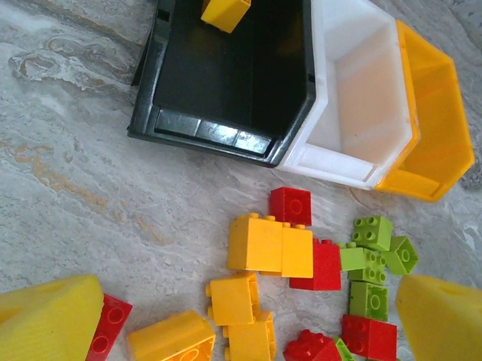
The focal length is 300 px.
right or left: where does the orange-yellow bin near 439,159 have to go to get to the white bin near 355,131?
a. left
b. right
a
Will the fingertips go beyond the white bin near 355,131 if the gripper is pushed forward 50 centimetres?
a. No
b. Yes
b
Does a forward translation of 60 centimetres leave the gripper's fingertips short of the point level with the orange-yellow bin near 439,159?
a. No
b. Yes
a
